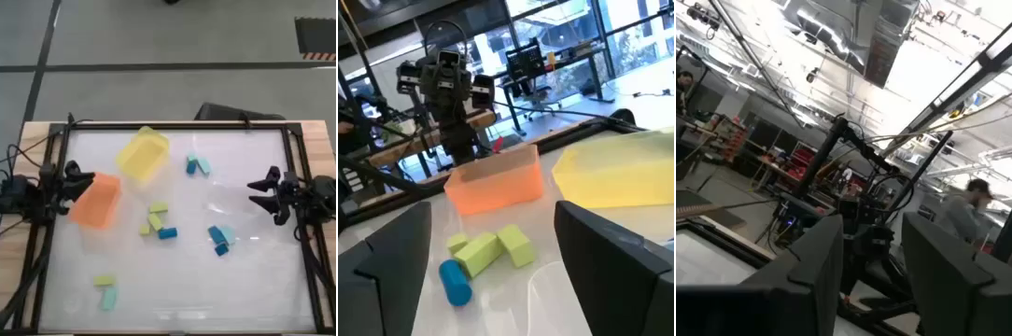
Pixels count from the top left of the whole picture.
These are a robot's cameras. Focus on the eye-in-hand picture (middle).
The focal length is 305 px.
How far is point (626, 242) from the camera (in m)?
0.075
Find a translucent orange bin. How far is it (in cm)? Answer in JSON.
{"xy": [496, 177], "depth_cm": 54.6}
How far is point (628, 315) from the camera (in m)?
0.069
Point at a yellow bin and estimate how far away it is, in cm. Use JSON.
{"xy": [633, 168], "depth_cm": 40.3}
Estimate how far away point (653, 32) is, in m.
4.087
